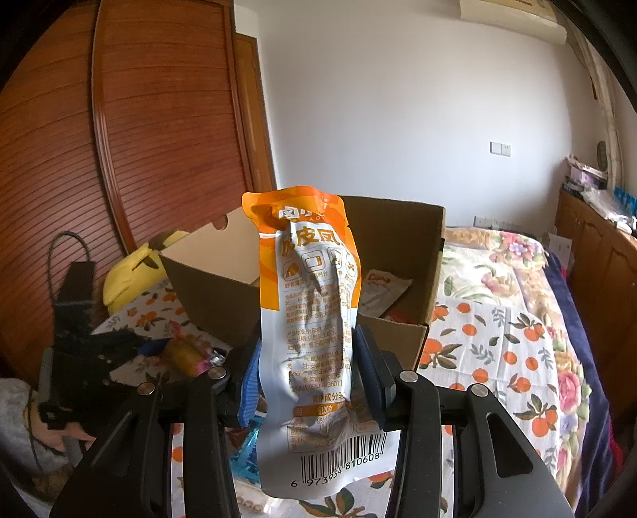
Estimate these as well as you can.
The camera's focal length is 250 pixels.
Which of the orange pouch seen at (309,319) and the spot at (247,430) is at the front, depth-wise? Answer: orange pouch seen at (309,319)
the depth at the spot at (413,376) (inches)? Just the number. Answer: 2.9
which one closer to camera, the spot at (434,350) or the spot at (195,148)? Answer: spot at (434,350)
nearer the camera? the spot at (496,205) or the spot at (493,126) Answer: spot at (493,126)
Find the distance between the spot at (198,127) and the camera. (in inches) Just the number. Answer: 33.1
